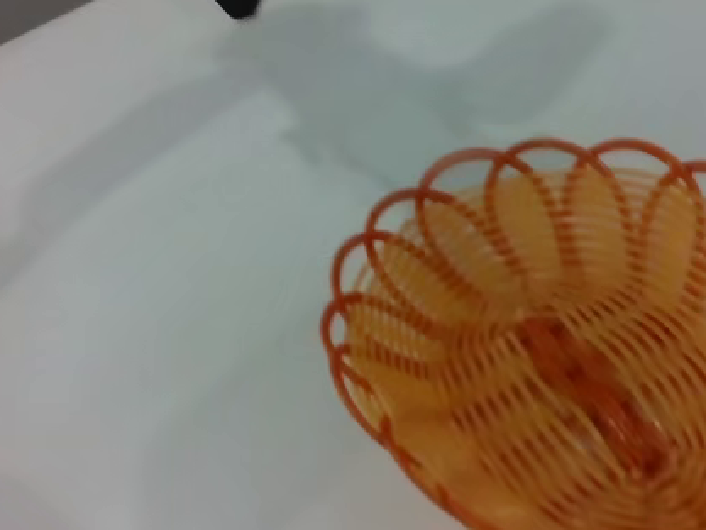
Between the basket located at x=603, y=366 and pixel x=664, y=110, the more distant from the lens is pixel x=664, y=110.
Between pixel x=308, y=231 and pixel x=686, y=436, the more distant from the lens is pixel x=308, y=231.
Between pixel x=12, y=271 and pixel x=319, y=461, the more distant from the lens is pixel x=12, y=271.
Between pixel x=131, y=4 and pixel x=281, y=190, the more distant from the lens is pixel x=131, y=4.
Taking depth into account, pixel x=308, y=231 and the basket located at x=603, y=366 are 18.3 cm apart.
